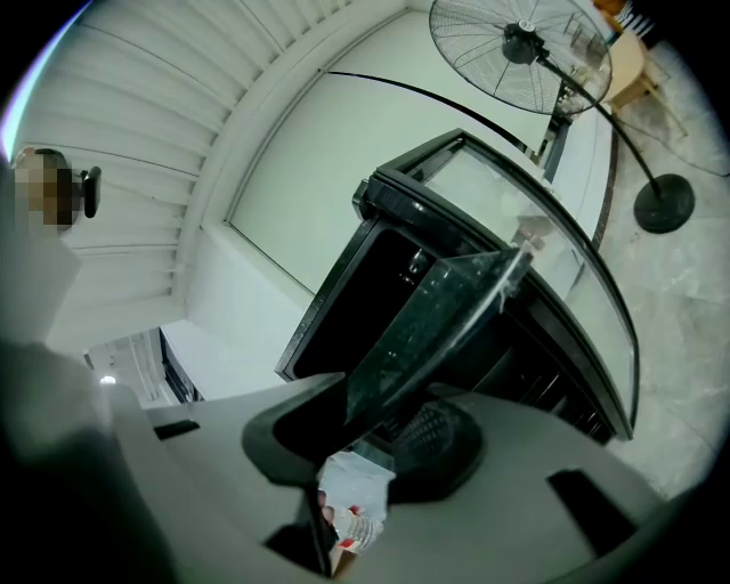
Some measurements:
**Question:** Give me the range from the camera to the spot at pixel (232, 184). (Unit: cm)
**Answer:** 119.9 cm

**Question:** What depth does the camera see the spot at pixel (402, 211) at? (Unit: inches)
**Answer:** 7.2 in

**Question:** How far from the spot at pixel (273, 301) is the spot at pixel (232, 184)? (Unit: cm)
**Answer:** 121.5 cm

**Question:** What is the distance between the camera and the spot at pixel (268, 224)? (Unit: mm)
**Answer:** 1240 mm

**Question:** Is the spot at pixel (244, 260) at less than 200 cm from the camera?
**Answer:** yep

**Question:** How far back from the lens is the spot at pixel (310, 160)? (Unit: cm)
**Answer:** 107.8 cm

